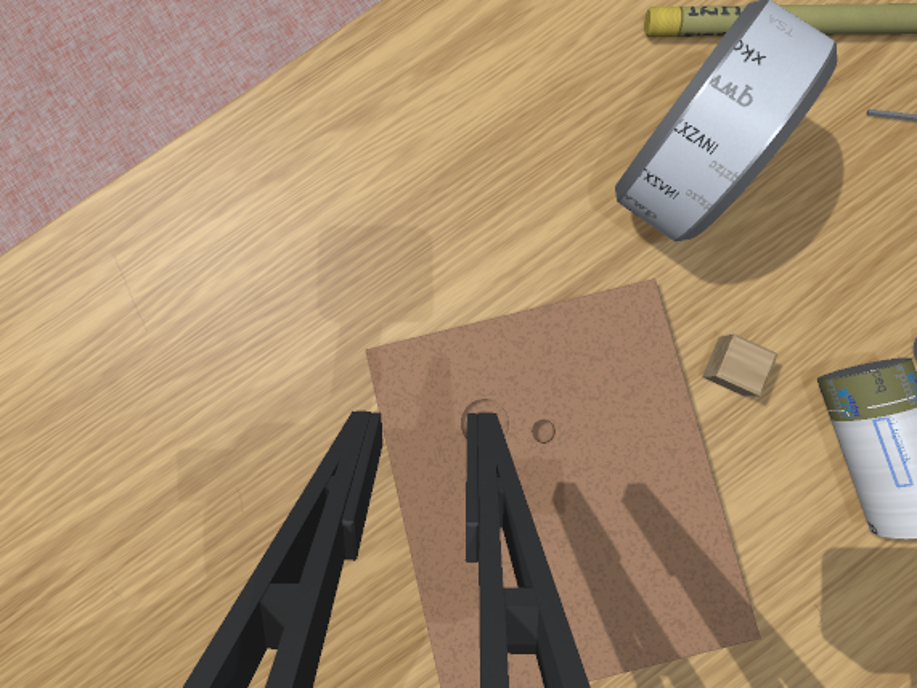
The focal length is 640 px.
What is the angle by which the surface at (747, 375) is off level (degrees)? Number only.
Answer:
1
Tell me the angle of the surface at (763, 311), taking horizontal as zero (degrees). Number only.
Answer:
0
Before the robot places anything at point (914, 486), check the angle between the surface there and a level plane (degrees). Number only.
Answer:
21
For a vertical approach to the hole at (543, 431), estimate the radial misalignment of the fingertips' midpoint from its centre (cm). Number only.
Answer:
4.0
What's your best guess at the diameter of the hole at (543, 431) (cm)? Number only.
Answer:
1.0
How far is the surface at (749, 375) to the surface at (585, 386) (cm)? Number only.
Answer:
6.3
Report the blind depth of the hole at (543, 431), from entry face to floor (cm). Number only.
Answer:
0.7
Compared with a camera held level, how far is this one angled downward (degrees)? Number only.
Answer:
86
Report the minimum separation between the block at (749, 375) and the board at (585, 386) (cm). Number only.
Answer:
0.9
